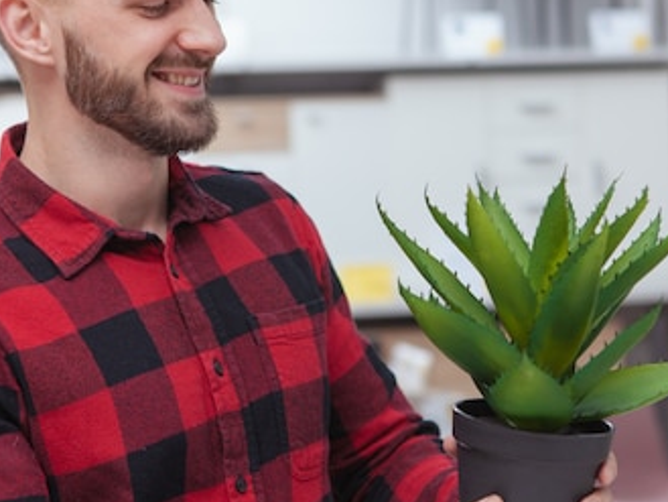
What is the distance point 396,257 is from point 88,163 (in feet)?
16.3

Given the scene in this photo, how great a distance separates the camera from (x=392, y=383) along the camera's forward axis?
1.50m

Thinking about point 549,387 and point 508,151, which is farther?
point 508,151

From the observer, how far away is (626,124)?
633cm

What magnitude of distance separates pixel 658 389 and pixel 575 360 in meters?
0.06

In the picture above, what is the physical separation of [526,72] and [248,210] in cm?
499

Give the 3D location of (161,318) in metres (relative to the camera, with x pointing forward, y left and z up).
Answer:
(1.29, 0.15, -0.06)

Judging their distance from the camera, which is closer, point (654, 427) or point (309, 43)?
point (654, 427)

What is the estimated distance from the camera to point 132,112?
1262 millimetres

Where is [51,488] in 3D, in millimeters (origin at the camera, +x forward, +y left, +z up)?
(1210, 224, -189)

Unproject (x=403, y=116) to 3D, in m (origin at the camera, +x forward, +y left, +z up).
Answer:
(6.24, -0.29, 0.55)

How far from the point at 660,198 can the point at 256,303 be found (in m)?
5.18

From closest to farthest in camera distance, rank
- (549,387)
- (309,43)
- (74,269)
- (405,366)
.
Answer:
(549,387) < (74,269) < (405,366) < (309,43)

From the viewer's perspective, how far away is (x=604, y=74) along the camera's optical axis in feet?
20.8

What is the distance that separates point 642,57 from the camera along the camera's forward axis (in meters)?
6.31

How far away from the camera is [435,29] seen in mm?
6806

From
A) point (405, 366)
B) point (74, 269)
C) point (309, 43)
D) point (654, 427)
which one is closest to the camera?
point (74, 269)

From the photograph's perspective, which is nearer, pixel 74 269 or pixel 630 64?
pixel 74 269

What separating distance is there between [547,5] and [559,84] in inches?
26.9

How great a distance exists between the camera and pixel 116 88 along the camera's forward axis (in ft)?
4.13

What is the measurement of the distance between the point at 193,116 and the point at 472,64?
504 centimetres

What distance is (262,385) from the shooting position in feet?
4.31

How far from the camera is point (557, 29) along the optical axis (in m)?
6.88
